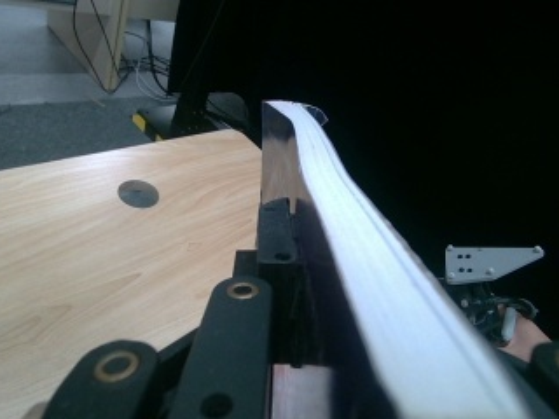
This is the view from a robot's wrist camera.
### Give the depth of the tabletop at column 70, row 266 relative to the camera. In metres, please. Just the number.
0.36

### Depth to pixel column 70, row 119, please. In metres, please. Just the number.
1.41

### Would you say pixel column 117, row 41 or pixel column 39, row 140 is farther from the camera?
pixel column 117, row 41

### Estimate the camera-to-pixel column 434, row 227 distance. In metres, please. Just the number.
1.15

